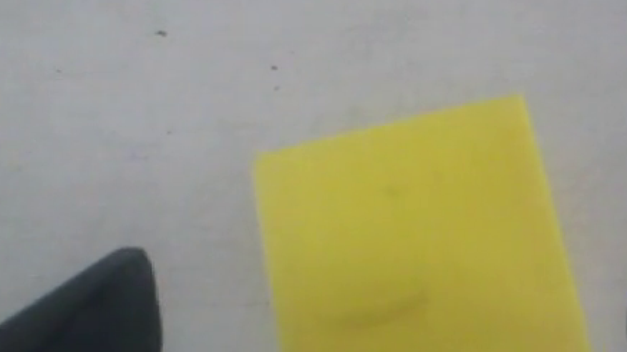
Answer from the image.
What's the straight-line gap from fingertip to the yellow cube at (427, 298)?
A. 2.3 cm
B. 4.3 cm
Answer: A
